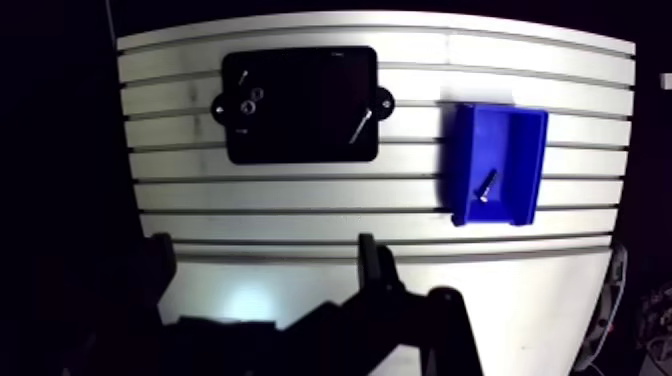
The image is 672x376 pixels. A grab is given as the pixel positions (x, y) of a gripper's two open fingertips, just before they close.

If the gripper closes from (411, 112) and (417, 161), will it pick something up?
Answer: No

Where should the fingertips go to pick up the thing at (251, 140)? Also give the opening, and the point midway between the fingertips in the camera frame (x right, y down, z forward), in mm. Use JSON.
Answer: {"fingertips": [[301, 133], [303, 168]], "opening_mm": 49, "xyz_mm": [-40, -64, 512]}

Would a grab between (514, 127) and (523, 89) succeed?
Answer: Yes

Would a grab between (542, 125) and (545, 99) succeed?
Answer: No

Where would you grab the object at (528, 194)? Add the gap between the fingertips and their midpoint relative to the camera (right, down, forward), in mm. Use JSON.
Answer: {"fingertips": [[448, 179], [476, 174]], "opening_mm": 39, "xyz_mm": [168, -28, 473]}

